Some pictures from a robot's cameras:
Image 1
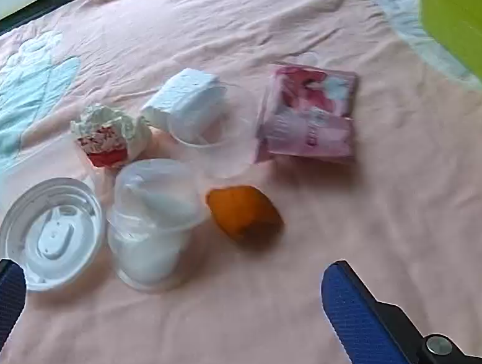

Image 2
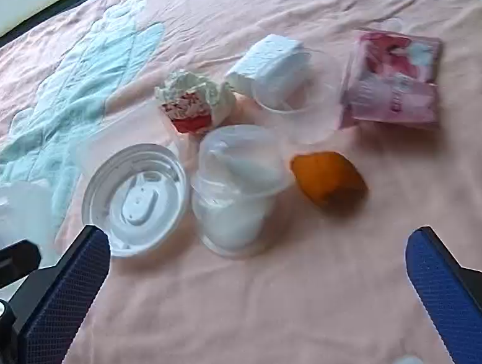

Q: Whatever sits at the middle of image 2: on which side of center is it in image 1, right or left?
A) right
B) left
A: B
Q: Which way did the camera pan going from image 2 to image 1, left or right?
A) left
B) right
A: B
